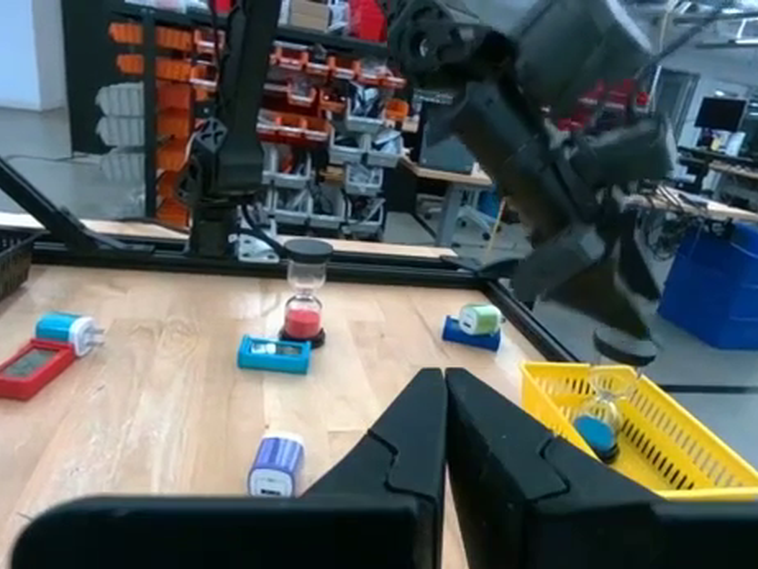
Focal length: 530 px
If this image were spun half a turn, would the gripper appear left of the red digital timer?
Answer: yes
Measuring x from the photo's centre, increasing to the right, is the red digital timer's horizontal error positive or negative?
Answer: negative
